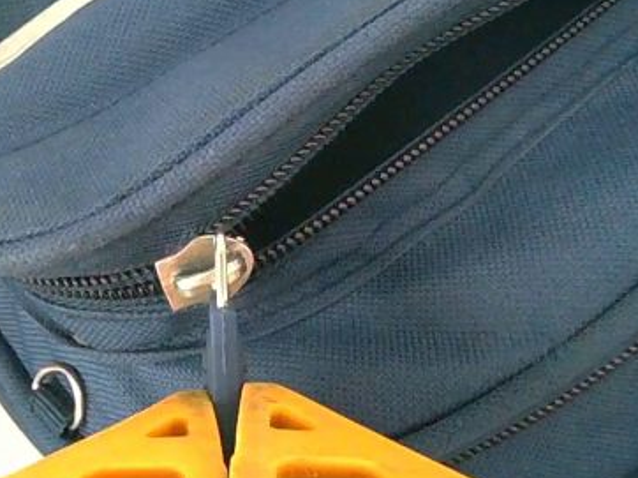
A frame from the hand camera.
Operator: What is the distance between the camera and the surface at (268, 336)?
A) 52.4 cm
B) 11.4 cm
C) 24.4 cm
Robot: B
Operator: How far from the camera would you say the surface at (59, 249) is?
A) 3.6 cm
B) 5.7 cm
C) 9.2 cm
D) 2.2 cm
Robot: C
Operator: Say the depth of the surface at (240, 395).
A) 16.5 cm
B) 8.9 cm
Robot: B
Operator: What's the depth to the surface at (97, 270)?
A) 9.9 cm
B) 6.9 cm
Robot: A
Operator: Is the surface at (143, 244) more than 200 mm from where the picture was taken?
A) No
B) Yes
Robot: A
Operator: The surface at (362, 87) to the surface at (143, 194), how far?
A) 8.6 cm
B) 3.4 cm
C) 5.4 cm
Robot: B
